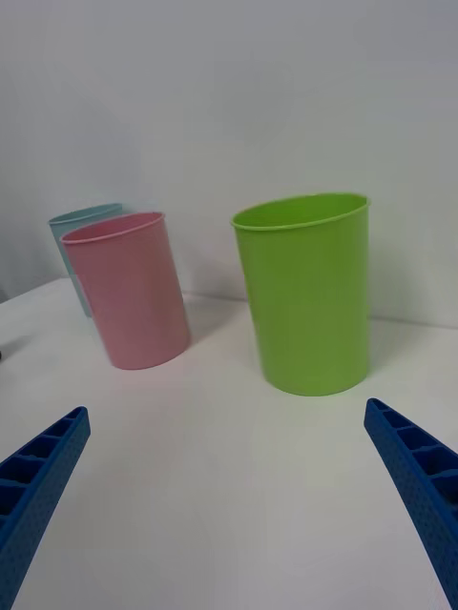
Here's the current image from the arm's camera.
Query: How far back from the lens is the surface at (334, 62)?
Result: About 43.9 cm.
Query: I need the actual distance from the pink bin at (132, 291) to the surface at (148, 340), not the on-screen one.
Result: About 8.8 cm.
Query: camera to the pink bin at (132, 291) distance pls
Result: About 53.7 cm.
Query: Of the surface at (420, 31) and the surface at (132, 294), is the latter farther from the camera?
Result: Yes.
